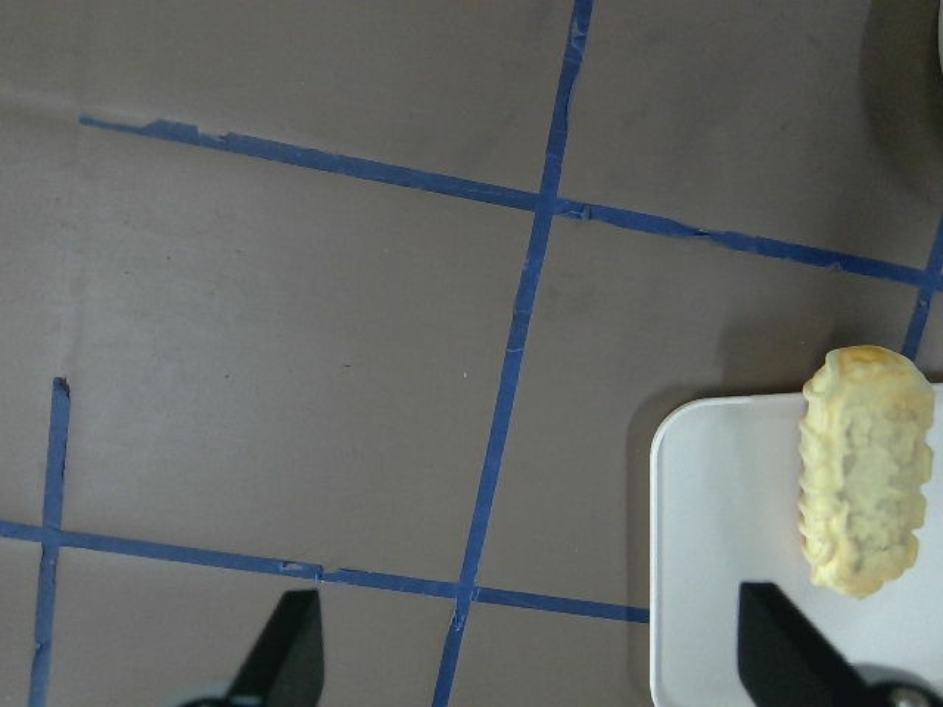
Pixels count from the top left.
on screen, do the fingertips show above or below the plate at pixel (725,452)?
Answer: below
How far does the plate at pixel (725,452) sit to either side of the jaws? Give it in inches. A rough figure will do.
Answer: right: 5 in
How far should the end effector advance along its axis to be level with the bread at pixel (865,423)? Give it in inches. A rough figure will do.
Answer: approximately 8 in
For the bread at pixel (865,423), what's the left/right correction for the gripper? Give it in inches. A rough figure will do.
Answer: right: 8 in
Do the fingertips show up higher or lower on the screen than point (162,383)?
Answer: lower
